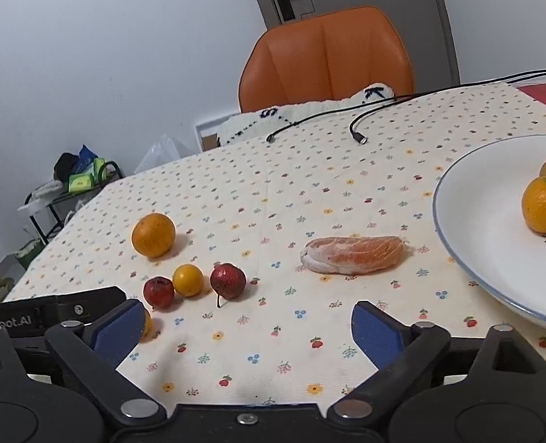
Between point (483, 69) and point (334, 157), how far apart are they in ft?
4.467

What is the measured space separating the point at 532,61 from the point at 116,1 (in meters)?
1.841

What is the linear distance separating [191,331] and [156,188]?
1.059ft

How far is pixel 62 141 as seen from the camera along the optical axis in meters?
1.849

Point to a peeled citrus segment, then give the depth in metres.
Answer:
[354, 253], 0.233 metres

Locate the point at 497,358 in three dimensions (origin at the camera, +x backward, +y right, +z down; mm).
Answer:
(-73, 56, 34)

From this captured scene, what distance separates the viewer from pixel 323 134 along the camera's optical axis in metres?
0.498

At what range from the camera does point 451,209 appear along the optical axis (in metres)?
0.216

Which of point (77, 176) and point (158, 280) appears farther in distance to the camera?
point (77, 176)

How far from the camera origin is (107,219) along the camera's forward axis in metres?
0.472

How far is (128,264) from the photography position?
34.4 centimetres

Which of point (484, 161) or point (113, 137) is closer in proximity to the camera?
point (484, 161)

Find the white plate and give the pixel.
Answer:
[476, 206]

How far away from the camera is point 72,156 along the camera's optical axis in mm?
1788

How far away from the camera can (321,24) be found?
0.894 meters

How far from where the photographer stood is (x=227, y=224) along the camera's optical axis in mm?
358

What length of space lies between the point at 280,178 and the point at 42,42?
1.949 m

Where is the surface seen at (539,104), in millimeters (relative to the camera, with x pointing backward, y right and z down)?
(-375, 363, -153)

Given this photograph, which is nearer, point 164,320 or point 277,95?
point 164,320
